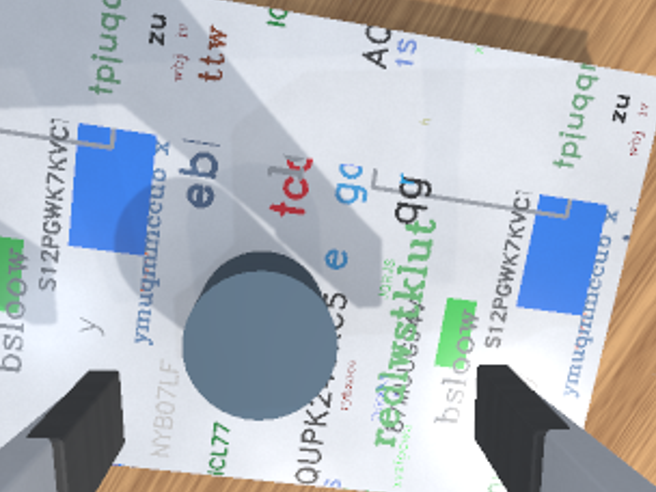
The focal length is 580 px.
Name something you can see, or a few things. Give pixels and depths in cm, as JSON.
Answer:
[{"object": "cylinder", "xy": [260, 337], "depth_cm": 14.1}, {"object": "book", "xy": [270, 152], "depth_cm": 16.9}]

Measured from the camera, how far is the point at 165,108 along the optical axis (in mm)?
165

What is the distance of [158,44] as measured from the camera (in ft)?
0.533

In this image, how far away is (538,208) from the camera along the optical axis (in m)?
0.180

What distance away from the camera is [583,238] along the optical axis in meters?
0.183

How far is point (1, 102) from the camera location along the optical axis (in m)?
0.160

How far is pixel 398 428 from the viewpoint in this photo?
0.607 ft
